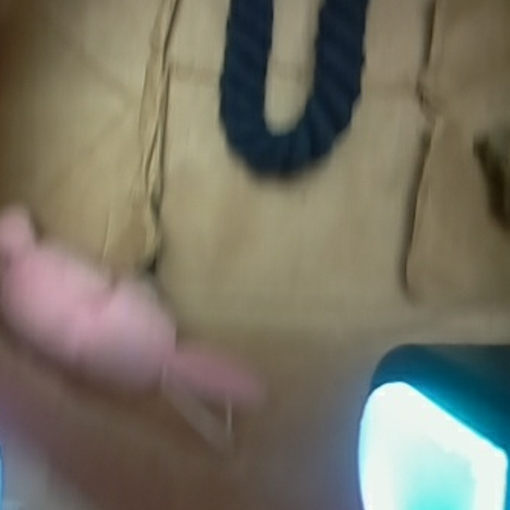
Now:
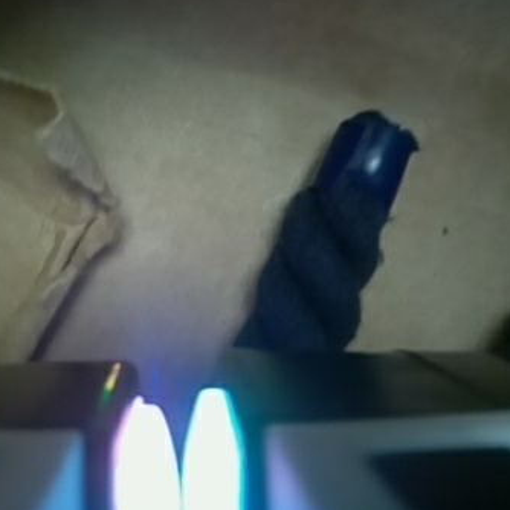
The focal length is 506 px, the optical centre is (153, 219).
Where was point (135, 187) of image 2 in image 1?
out of view
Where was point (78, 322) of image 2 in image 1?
[184, 12]
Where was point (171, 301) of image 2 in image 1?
out of view
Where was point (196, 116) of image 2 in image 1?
out of view
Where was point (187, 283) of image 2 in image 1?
out of view
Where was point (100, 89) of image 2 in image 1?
out of view
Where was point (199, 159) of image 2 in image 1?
out of view
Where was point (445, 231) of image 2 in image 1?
out of view
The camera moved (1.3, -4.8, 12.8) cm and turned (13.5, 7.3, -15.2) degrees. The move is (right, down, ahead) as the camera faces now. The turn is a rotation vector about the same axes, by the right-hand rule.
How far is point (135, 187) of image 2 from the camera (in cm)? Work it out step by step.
Match in image 1: out of view, so can't triangulate
Estimated depth ≈ 8.4 cm
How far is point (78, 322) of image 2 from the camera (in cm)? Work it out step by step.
Match in image 1: (184, 12)
Lens distortion: small
With the camera's turn undone = (184, 12) rotated by (-13.5, -7.3, 15.2) degrees = (155, 146)
Disparity in y = 146 − 322 = -176 px
Pixels from centre = 146 − 219 = -73 px
Depth = (focal length × move down − pixels from centre × move ahead) ÷ disparity = (506 × (-4.8) − (-73) × 12.8) ÷ (-176) = (-2428.8 − (-934.4)) ÷ (-176) = -1494.4 ÷ (-176) = 8.5 cm
